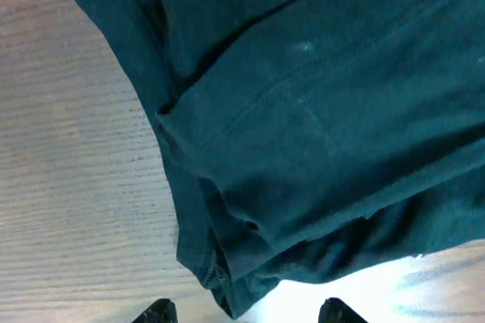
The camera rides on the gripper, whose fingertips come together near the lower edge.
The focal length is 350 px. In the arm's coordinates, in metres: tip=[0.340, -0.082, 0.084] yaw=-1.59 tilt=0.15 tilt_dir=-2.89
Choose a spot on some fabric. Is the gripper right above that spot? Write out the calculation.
Fabric: at (368, 123)
Where the gripper would land: (240, 159)
Error right in the picture ≈ 0.060 m
Error up in the picture ≈ 0.018 m
Picture right, in the arm's axes = (cos(yaw), sin(yaw)) = (cos(-1.59), sin(-1.59)) = (-0.019, -1.000)
Picture up, in the arm's axes = (-sin(yaw), cos(yaw)) = (1.000, -0.019)
Move = error right × picture right + error up × picture up = 0.060 × (-0.019, -1.000) + 0.018 × (1.000, -0.019) = (0.017, -0.060) m
Goal = tip + move = (0.340, -0.082) + (0.017, -0.060) = (0.357, -0.142) m
Length of the move = √(0.017² + (-0.060)²) = 0.062 m
Lined up (within 0.02 m)? 0.062 ≥ 0.02, so no
